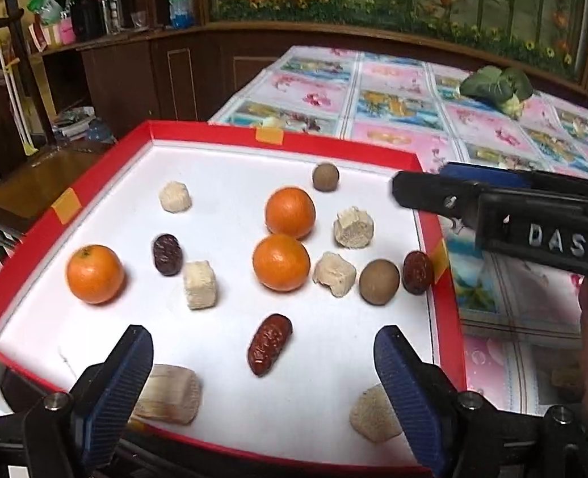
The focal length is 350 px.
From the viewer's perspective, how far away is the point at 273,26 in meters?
1.235

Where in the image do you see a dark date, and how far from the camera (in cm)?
[167,253], 19.7 cm

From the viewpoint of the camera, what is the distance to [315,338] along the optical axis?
17.8cm

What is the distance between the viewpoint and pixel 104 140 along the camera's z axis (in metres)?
1.442

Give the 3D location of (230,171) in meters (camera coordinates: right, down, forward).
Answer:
(-0.055, -0.059, 0.297)

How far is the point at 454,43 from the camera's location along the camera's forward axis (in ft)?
3.878

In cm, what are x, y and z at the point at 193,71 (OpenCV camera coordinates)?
(-43.8, -75.5, 139.9)

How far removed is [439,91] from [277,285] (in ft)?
1.844

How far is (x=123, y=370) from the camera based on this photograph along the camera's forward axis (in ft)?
0.272

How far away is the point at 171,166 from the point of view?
29.9 cm

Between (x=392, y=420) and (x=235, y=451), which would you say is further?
(x=392, y=420)

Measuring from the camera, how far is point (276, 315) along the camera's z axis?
0.562 feet

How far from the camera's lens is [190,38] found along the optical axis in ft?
4.264

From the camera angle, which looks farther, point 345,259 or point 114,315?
point 345,259

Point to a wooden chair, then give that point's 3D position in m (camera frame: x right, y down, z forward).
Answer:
(29, 187), at (-0.733, -0.145, 0.767)

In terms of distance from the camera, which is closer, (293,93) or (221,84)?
(293,93)

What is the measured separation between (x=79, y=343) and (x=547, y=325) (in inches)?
11.78

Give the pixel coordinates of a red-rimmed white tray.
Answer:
(58,215)

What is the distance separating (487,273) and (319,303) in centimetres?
13.8

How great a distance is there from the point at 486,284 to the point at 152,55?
151.5 centimetres
